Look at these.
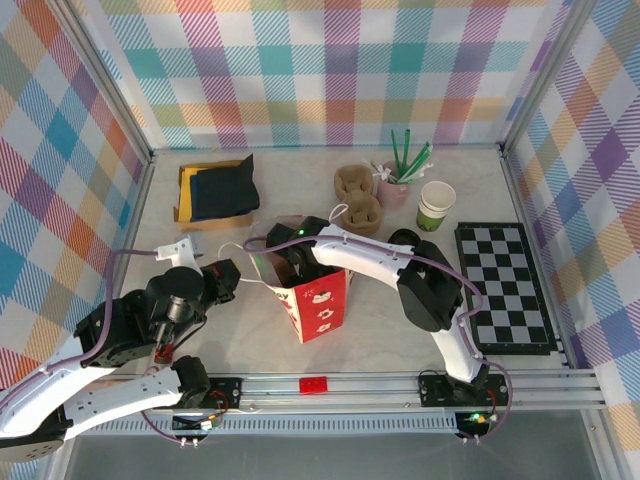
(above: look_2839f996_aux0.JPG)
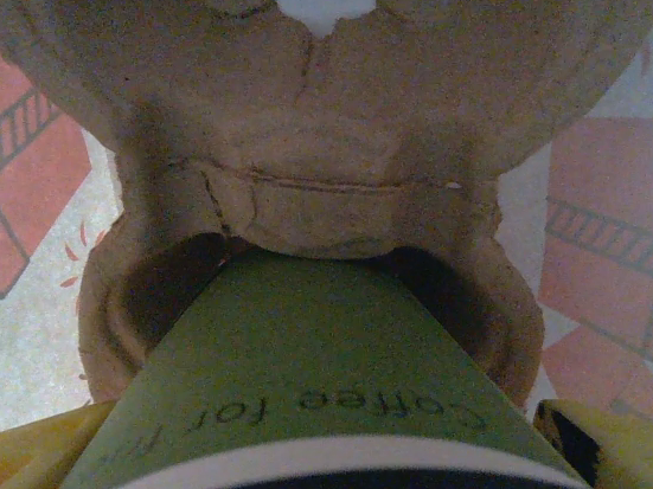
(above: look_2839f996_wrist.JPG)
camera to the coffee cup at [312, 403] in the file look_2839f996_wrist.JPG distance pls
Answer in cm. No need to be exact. roughly 6 centimeters
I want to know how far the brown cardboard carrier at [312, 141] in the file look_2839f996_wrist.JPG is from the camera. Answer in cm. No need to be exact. roughly 9 centimeters
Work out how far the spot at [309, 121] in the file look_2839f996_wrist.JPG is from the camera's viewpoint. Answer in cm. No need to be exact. roughly 9 centimeters
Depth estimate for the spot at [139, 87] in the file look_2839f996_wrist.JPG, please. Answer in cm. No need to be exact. roughly 8 centimeters
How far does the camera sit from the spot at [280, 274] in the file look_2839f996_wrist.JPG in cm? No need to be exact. roughly 9 centimeters
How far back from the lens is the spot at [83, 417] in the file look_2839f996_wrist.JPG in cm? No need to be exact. roughly 8 centimeters
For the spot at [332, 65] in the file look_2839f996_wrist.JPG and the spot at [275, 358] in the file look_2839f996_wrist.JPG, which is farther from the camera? the spot at [332, 65] in the file look_2839f996_wrist.JPG
